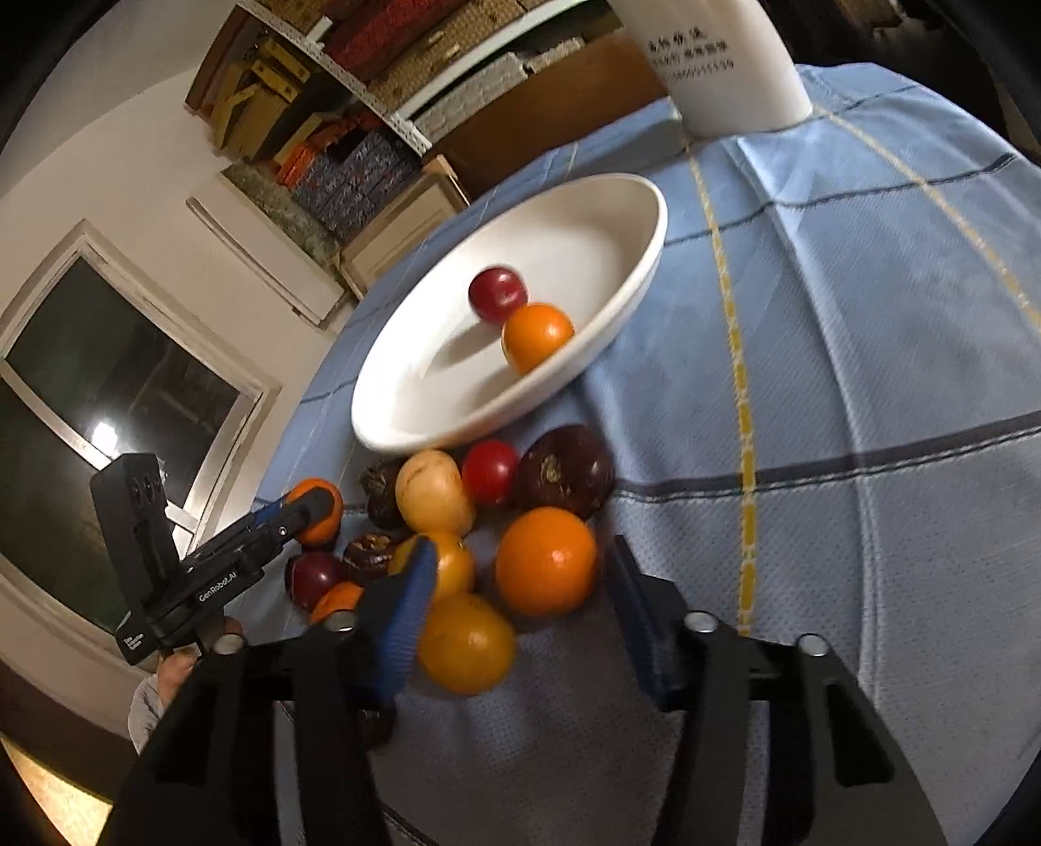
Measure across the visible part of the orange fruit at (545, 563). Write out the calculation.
Actual size ≈ 3.7 cm
Endpoints: (535, 617), (557, 508)
Apparent size = √((557 − 535)² + (617 − 508)²) = 111 px
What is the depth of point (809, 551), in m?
0.094
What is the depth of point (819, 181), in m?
0.157
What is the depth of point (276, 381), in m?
1.249
